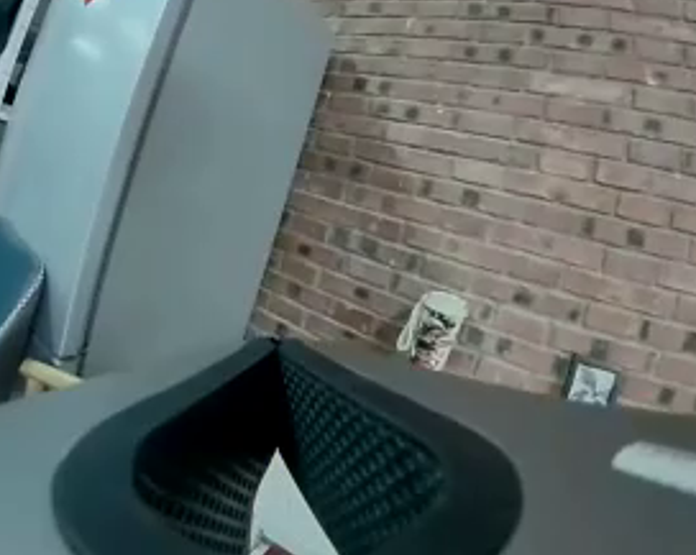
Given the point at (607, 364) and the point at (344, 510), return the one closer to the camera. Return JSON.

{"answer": "point at (344, 510)"}

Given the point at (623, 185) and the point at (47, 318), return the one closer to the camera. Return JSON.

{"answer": "point at (47, 318)"}

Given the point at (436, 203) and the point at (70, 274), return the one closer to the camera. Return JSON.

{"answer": "point at (70, 274)"}

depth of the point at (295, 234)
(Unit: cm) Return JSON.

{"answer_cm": 103.1}

